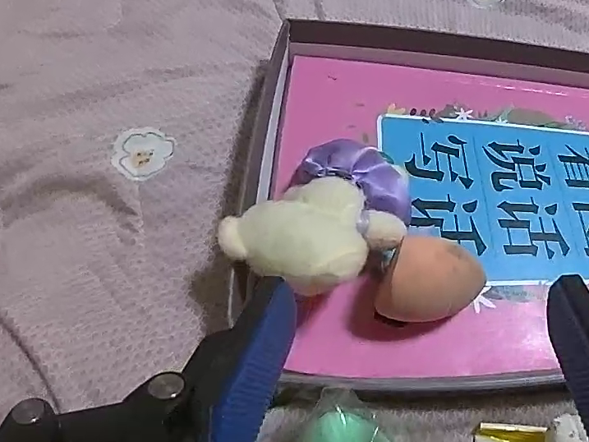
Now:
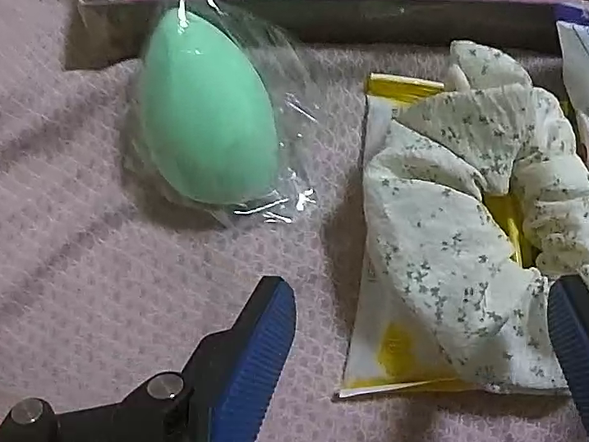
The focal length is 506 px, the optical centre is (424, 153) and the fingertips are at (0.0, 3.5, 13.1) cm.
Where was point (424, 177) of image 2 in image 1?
out of view
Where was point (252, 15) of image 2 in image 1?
[390, 395]
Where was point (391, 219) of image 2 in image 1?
out of view
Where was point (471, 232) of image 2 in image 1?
out of view
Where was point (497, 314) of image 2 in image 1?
out of view
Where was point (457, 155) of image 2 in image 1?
out of view
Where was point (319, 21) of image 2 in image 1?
[444, 394]
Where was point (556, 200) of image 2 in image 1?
out of view
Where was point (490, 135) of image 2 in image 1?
out of view
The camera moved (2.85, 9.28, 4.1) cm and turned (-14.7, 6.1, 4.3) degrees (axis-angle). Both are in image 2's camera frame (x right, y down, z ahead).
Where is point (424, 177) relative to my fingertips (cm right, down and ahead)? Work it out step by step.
In image 1: out of view, so can't triangulate
Depth ≈ 14.5 cm
Right of the camera = (x - centre x) × depth / focal length = (424 - 424) × 14.5 / 506 = 0.0 cm
Down from the camera = (y - centre y) × depth / focal length = (177 - 153) × 14.5 / 506 = 0.7 cm
Offset = (right, down, depth) - fingertips = (0.0, 0.7, 14.5) - (0.0, 3.5, 13.1) = (0.0, -2.8, 1.4) cm
Would the fingertips close on that exact spot? no
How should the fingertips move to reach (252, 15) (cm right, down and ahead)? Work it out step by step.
In image 1: (390, 395)
Lens distortion: too large to triangulate
Depth ≈ 15.5 cm
Right of the camera ≈ -5.7 cm
Down from the camera ≈ -4.6 cm
Offset = (right, down, depth) - fingertips = (-5.7, -4.6, 15.5) - (0.0, 3.5, 13.1) = (-5.7, -8.1, 2.4) cm
Would the fingertips close on that exact spot? no
